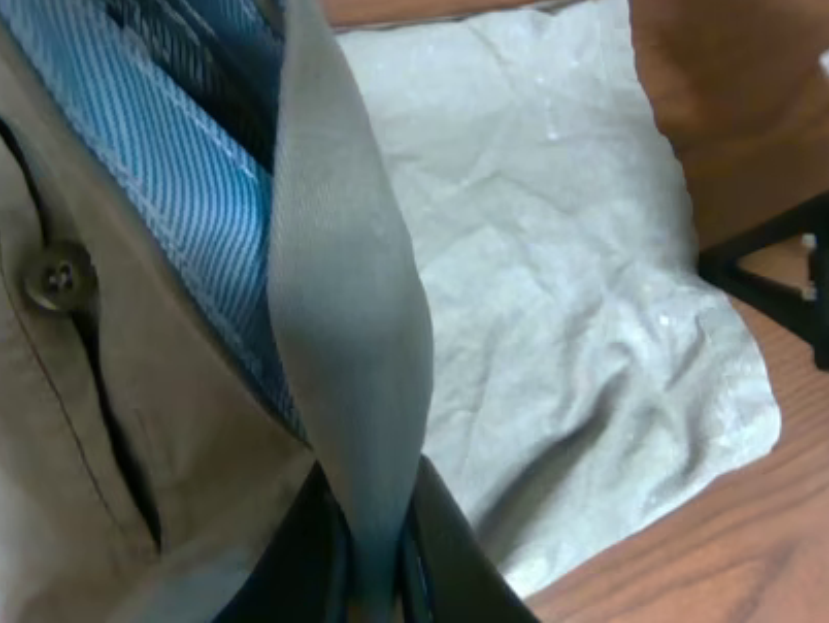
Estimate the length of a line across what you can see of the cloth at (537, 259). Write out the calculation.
Real span ≈ 25.5 cm
Endpoints: (449, 24), (640, 529)
Span in the image = √((640 - 449)² + (529 - 24)²) = 540 px
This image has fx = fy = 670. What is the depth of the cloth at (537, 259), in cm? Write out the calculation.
Distance = focal length · real span / span in the image = 670 · 25.5 / 540 = 31.6 cm
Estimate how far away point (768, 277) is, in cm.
29.8
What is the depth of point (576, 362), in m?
0.313
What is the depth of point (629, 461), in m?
0.302
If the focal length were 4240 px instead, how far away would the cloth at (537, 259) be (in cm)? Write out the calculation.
Distance = focal length · real span / span in the image = 4240 · 25.5 / 540 = 200.2 cm
